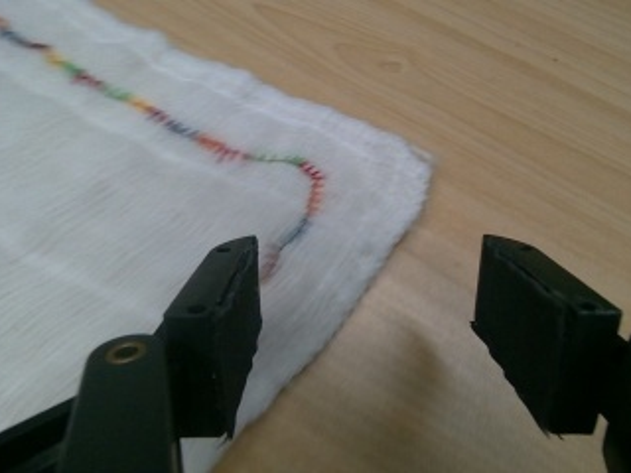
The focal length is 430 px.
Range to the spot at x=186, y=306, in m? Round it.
0.07 m
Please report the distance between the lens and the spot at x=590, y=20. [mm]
202 mm
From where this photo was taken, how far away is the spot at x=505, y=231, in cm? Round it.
14 cm
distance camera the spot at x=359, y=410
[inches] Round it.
4 in
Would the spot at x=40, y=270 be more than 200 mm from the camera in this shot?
No
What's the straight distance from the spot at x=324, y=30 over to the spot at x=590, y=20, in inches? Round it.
5 in
